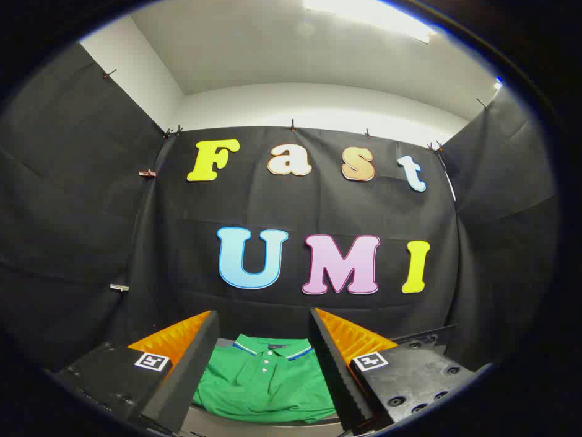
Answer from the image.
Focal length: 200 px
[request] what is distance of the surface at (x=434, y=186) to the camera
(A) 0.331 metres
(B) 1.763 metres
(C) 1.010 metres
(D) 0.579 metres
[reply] (C)
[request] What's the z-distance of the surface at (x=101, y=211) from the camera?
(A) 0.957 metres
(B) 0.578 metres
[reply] (B)
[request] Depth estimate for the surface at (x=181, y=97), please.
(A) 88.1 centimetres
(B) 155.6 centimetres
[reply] (B)
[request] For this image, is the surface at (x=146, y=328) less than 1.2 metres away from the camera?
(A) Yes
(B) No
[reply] (A)
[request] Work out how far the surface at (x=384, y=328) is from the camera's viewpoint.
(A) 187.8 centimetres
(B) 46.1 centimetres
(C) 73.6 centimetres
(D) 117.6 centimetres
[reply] (C)
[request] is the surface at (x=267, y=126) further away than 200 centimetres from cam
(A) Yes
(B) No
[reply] (B)
